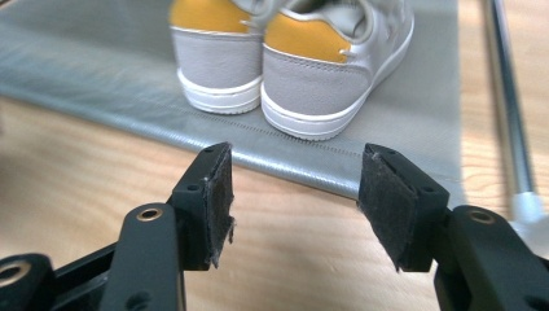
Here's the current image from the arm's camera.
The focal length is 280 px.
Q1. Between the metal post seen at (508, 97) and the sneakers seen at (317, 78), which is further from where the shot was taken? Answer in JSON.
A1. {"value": "metal post"}

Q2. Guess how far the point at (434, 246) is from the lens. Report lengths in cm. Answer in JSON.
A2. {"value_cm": 7.5}

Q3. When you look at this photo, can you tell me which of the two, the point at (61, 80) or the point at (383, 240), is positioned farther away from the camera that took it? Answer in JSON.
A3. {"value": "point at (61, 80)"}

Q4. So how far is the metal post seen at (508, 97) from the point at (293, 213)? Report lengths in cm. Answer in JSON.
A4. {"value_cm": 16.0}

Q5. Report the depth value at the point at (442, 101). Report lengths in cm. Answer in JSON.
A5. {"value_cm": 18.4}

